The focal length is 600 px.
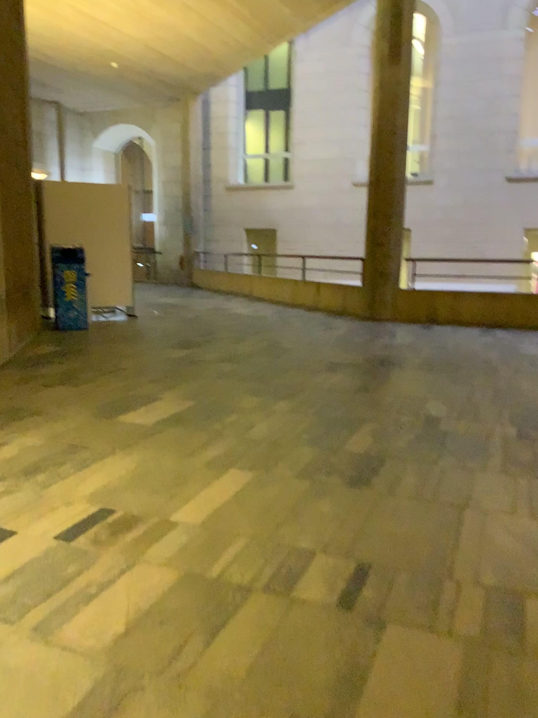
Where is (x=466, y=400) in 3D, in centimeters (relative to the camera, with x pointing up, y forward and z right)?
(-29, 415, 136)

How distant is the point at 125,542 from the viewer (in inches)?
85.5

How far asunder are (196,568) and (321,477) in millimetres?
945

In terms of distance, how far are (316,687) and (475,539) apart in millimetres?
996

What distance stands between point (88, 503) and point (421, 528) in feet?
4.41

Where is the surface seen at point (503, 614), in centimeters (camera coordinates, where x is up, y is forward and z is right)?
(-75, 179, 69)

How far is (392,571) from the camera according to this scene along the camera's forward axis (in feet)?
6.62

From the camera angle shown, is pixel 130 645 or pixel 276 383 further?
pixel 276 383

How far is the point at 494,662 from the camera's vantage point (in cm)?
159

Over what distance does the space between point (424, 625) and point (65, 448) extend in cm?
210

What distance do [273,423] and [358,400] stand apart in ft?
2.57

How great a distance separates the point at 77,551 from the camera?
2116 millimetres

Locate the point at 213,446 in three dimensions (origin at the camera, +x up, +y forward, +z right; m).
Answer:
(-0.46, 3.21, -0.29)

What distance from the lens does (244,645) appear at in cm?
164

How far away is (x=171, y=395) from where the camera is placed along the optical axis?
427 cm

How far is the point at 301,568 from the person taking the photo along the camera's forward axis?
6.67ft

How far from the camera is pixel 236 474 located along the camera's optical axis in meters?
2.82

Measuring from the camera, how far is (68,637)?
5.47ft

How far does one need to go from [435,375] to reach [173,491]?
2.93 m
